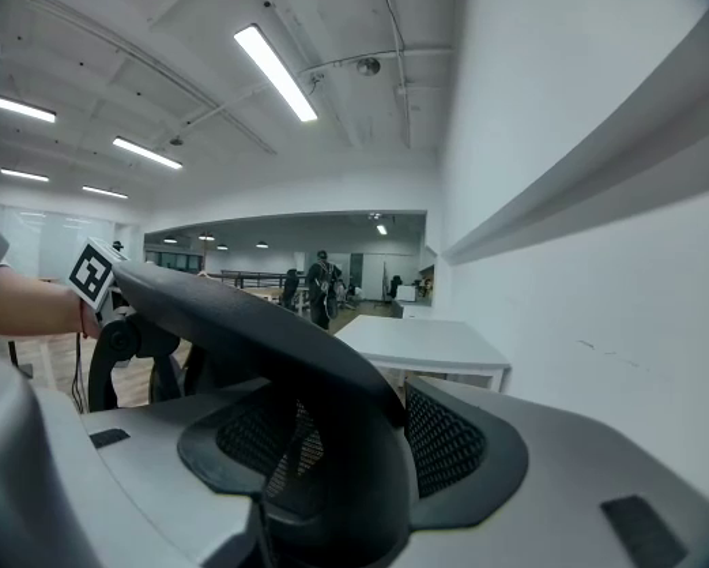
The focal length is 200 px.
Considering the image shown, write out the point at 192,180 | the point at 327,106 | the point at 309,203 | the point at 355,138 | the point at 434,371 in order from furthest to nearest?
the point at 192,180 → the point at 309,203 → the point at 355,138 → the point at 327,106 → the point at 434,371

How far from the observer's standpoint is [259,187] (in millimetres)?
3461

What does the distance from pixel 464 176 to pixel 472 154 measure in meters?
0.26

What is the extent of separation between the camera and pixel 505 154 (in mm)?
687

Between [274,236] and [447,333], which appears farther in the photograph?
[274,236]

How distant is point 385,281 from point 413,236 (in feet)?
4.85

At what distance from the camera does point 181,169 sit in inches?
149.05

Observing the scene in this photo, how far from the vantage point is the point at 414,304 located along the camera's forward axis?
3.01 metres

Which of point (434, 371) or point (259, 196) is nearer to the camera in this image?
point (434, 371)

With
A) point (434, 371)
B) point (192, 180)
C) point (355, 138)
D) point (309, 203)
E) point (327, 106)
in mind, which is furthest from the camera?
point (192, 180)

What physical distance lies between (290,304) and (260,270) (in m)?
2.43

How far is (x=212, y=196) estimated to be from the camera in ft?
12.38

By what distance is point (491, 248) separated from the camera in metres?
1.26

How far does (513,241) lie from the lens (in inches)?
37.32

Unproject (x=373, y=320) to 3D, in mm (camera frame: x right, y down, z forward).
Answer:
(170, 328, 1809)

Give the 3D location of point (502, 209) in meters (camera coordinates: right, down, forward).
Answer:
(0.681, -0.340, 0.794)

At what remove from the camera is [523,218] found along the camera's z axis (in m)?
0.82

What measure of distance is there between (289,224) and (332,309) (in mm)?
3062

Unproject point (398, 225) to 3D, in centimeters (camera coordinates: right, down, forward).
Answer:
(122.6, -164.0, 557.4)

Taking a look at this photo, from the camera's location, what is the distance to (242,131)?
2.55m

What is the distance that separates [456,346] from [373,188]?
257.7cm

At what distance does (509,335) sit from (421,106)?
96.96 inches

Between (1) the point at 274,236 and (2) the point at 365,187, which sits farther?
(1) the point at 274,236
